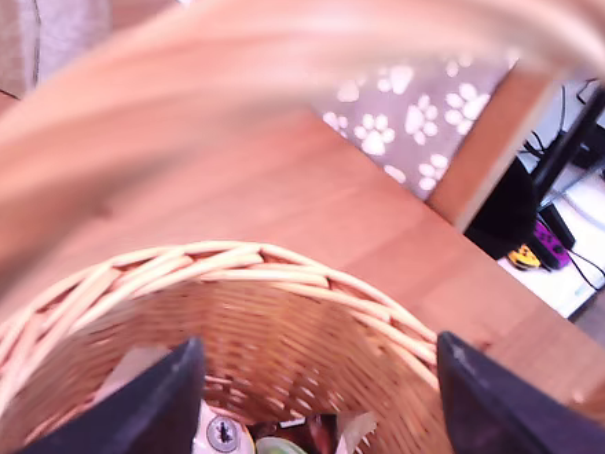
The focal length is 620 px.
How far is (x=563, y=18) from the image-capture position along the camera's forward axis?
9.5cm

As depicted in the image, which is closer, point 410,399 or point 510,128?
point 410,399

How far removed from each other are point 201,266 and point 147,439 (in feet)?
0.368

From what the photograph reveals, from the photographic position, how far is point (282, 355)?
0.248 metres

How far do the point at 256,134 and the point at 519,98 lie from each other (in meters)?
0.184

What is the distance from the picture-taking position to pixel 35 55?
41.0 centimetres

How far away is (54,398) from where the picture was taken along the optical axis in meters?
0.219

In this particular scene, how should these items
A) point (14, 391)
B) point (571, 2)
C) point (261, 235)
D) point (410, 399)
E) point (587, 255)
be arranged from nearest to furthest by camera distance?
point (571, 2) < point (14, 391) < point (410, 399) < point (261, 235) < point (587, 255)

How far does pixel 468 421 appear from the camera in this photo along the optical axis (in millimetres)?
113

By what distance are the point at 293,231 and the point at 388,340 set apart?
193mm

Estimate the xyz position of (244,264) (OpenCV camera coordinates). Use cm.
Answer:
(-2.0, 1.3, 21.7)

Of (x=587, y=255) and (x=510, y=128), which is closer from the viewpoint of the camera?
(x=510, y=128)

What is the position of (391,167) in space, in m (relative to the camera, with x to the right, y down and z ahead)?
(0.066, -0.044, 0.460)

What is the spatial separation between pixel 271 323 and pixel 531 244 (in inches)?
31.61

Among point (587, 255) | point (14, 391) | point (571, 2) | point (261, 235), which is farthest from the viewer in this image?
point (587, 255)

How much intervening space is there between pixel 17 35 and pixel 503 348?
1.160 ft

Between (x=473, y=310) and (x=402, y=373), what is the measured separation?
0.186m

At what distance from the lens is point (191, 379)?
12.0 cm

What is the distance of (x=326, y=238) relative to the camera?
39.7 cm

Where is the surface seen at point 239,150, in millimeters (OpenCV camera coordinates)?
(-45, -55, 444)

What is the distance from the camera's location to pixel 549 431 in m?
0.090

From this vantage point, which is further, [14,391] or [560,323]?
[560,323]

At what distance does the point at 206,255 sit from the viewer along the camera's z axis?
21.5 cm
